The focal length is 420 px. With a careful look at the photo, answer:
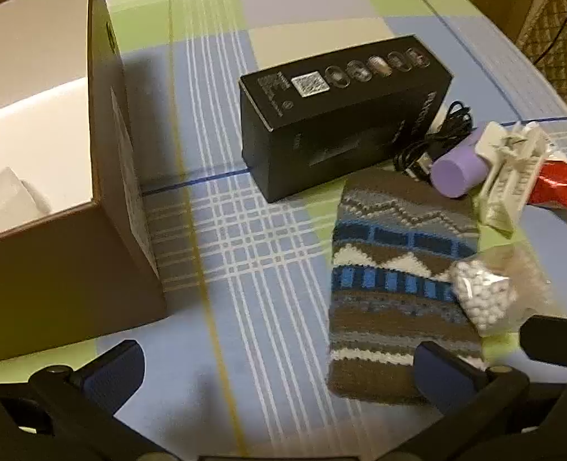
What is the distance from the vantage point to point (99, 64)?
0.620ft

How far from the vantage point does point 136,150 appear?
0.293m

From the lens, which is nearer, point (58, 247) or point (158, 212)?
point (58, 247)

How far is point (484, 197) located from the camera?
251mm

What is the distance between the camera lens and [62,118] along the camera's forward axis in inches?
12.14

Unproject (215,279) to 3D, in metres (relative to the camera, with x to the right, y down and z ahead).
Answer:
(-0.040, 0.029, 0.244)

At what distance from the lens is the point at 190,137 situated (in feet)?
0.987

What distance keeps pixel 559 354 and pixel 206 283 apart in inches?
7.48

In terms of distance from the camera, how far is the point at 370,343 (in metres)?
0.205

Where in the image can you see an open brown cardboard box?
(122,157)

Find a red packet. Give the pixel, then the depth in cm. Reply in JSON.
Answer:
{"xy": [559, 183], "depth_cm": 25.8}

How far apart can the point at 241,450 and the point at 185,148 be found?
0.208 metres

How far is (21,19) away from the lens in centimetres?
25.4

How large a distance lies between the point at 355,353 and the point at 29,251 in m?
0.158

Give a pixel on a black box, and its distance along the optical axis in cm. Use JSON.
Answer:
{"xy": [339, 112], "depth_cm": 21.7}

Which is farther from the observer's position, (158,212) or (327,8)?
(327,8)

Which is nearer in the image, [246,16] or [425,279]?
[425,279]

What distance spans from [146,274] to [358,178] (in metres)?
0.144

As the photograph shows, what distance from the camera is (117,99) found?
24.0 cm

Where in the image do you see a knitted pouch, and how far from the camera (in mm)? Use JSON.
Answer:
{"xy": [395, 280], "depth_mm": 221}

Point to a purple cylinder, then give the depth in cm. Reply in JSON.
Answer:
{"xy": [454, 168], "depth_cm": 24.8}

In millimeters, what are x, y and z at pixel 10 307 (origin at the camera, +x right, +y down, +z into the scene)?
(-124, 34, 157)
